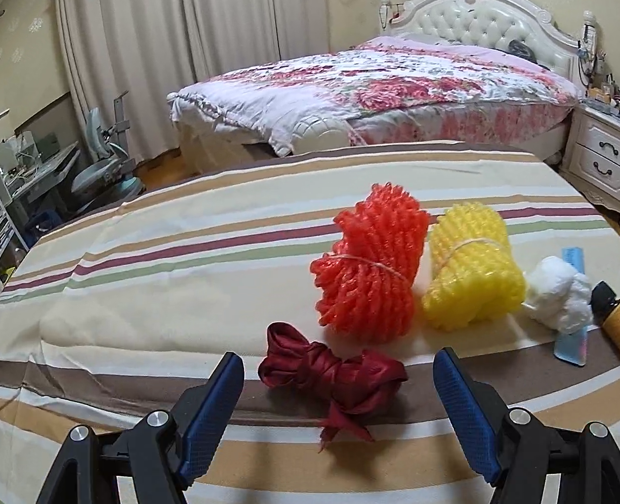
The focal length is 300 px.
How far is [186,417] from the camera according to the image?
0.243 feet

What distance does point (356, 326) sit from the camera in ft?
0.44

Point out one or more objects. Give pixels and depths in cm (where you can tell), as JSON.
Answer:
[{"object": "matt striped cloth", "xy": [145, 262], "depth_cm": 24.3}, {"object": "orange foam net", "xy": [373, 268]}, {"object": "crumpled white tissue", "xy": [558, 300], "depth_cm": 11.6}, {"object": "dark red ribbon", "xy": [333, 373], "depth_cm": 12.3}, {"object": "yellow foam net", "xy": [474, 268]}]

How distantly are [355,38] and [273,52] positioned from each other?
2.901 feet

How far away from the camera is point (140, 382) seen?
15.1 centimetres

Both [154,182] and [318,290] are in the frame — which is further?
[154,182]

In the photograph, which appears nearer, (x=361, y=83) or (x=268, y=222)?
(x=268, y=222)

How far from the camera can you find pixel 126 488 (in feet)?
0.33

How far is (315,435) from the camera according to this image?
119 mm

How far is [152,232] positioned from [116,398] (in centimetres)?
17.7

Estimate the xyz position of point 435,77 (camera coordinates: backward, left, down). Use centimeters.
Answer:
(-71.4, -34.4, -51.3)

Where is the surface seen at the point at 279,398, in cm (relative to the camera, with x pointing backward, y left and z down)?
(-13.6, 1.6, 7.1)

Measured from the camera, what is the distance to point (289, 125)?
48.7cm

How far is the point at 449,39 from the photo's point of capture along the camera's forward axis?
1745 mm

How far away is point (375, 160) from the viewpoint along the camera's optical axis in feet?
1.02

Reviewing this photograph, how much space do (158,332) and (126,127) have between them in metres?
2.22

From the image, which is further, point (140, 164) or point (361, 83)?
point (140, 164)

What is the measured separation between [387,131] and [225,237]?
1.413 ft
